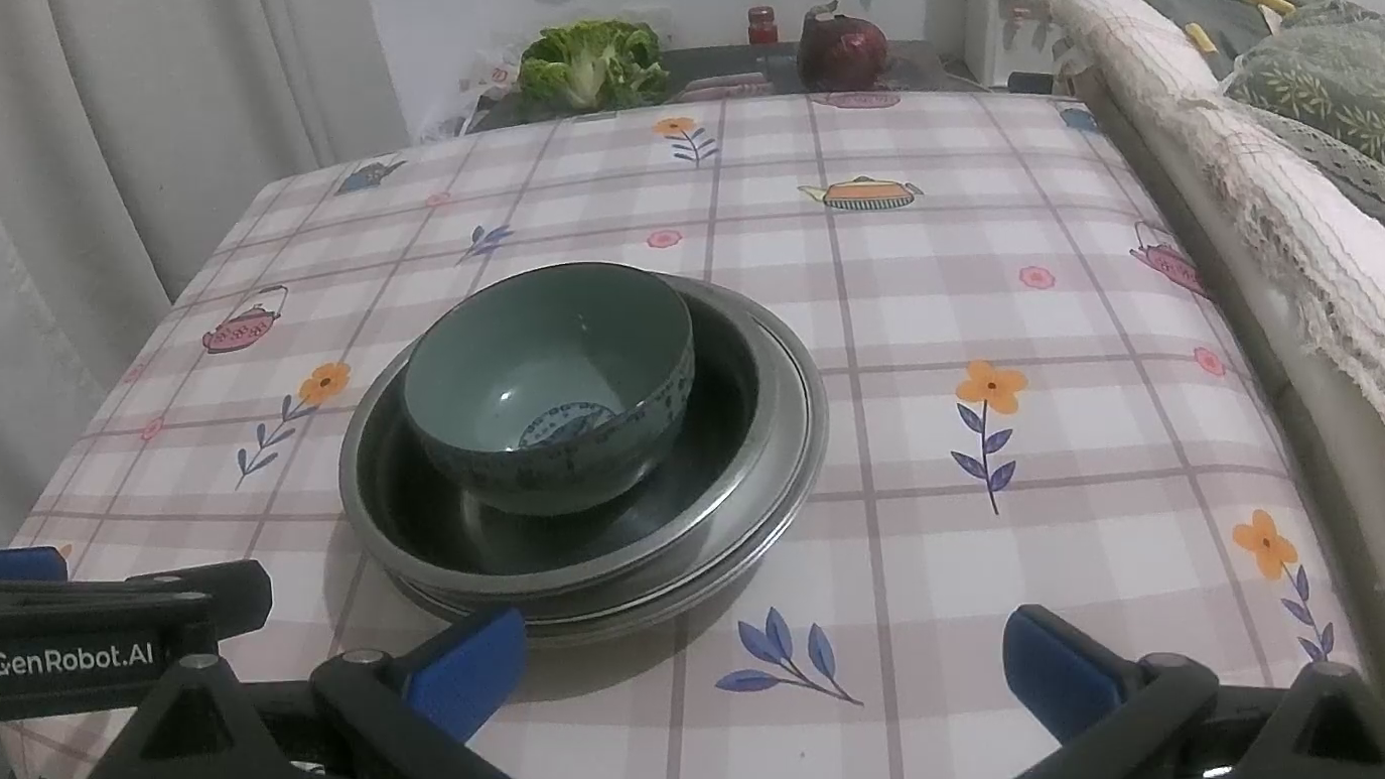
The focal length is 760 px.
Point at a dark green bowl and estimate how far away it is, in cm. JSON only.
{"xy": [552, 384], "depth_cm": 32.4}
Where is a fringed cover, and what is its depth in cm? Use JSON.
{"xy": [1356, 304], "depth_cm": 30.3}
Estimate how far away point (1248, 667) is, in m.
0.232
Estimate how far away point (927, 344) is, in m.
0.369
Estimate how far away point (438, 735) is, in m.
0.070
